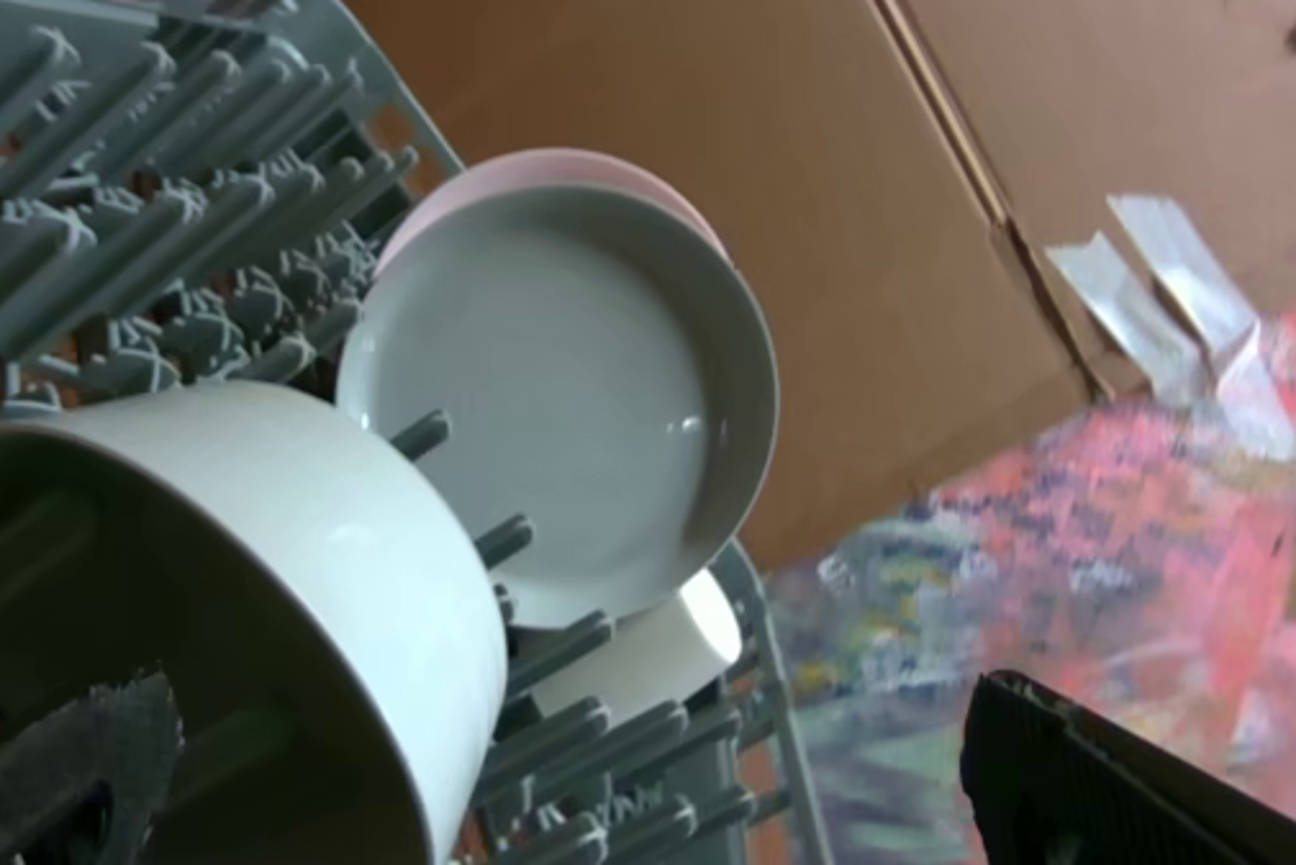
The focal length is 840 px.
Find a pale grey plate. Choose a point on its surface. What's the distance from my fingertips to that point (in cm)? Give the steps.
Where the fingertips would meet: at (563, 700), depth ≈ 9.5 cm
Pale grey plate: at (565, 327), depth ≈ 35.8 cm
Forward = object depth - fingertip depth = 35.8 - 9.5 = 26.3 cm
Right of the fingertips ≈ -0.2 cm
Down from the fingertips ≈ -6.7 cm
Straight-line distance = √(forward² + right² + down²) = √(26.3² + (-0.2)² + (-6.7)²) = 27.1 cm
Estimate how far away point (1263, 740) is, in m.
0.95
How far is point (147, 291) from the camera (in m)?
0.31
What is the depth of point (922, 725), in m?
1.00
